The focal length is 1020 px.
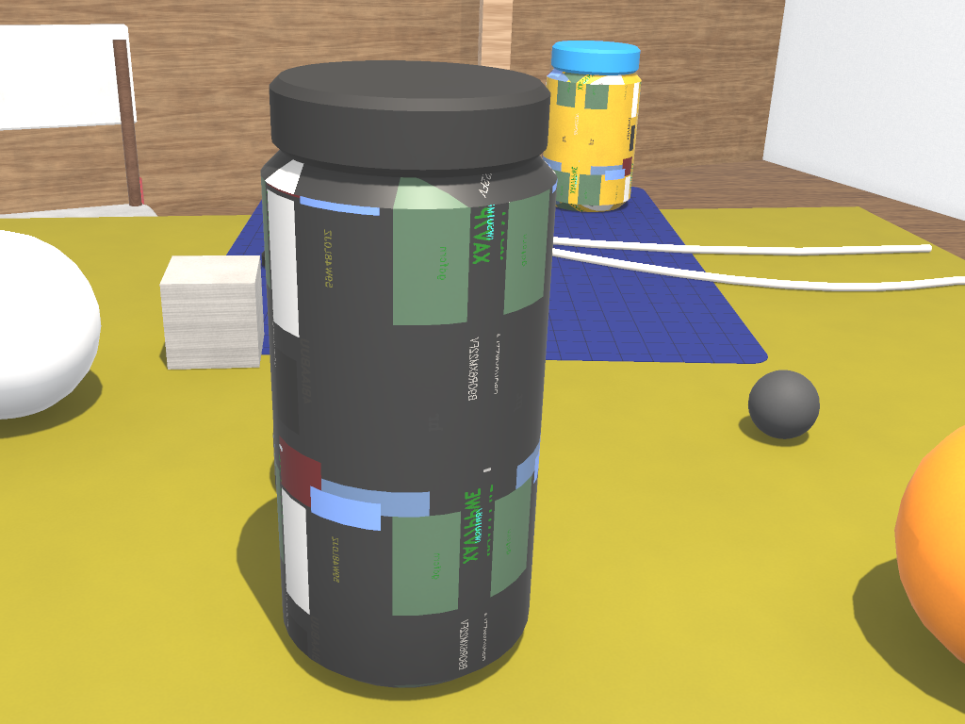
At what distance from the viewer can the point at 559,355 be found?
17.41 inches

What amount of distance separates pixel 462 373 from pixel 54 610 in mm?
139

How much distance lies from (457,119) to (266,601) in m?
0.149

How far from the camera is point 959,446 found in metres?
0.251

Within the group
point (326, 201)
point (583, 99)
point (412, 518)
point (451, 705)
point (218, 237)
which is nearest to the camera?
point (326, 201)

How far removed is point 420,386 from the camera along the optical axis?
211 mm

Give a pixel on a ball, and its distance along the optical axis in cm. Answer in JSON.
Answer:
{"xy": [783, 404], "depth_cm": 36.4}

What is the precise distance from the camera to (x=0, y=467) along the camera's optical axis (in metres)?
0.339

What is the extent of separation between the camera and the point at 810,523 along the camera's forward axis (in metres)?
0.325

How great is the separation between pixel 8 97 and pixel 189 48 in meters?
1.768

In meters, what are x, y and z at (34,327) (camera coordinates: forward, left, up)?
(0.340, 0.149, 0.011)

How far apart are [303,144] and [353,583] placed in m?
0.098

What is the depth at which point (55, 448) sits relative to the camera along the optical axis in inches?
13.86

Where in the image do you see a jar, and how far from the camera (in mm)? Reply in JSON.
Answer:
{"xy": [593, 123], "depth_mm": 637}

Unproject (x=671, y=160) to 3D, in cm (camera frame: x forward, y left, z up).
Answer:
(501.0, -92.4, 98.4)

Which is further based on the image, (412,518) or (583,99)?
(583,99)

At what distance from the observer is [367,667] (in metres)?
0.240

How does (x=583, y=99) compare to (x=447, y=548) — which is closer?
(x=447, y=548)

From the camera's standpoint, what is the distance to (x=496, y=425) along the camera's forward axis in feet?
0.729
